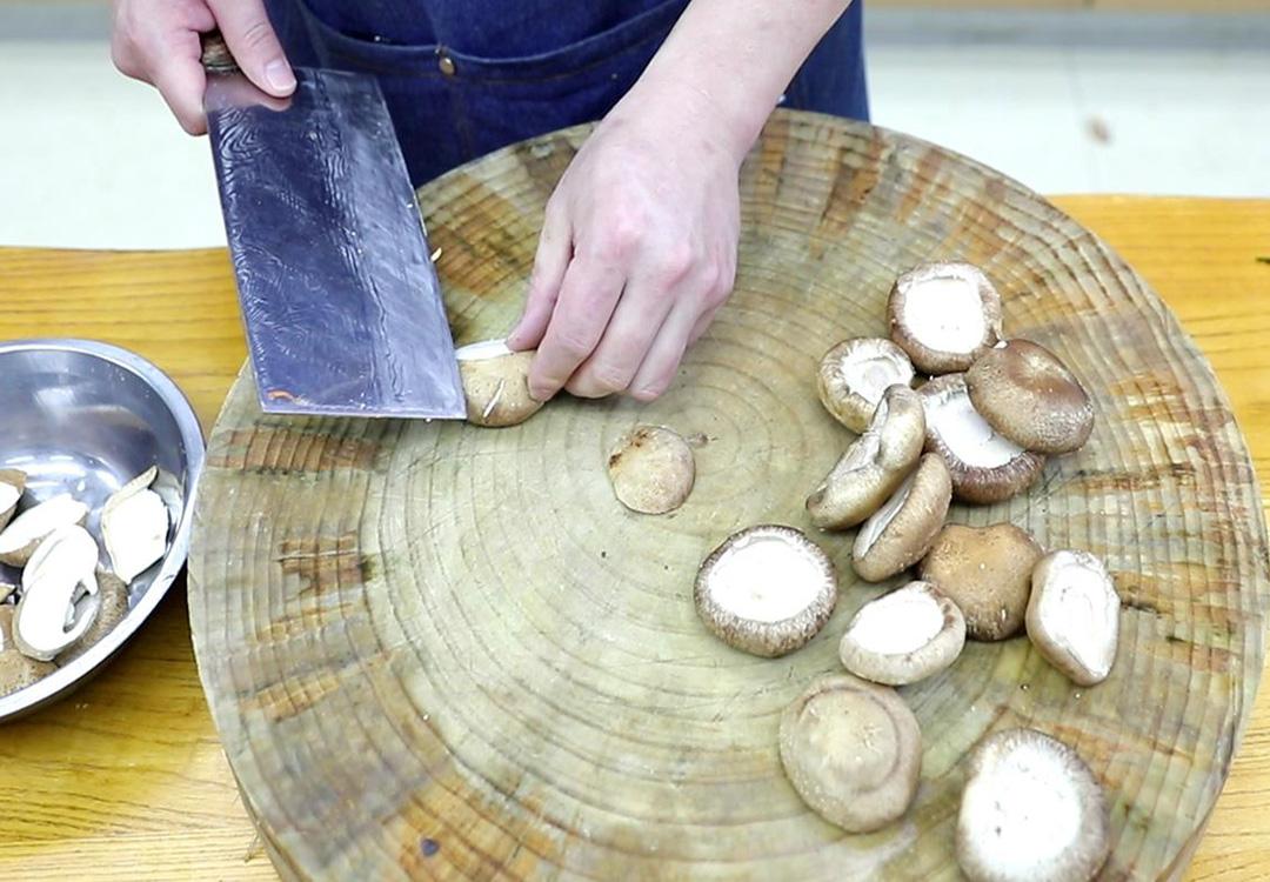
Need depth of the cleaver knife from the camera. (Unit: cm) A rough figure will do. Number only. 91
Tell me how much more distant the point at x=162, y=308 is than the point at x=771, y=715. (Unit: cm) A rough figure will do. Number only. 27
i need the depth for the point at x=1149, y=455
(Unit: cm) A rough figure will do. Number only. 88
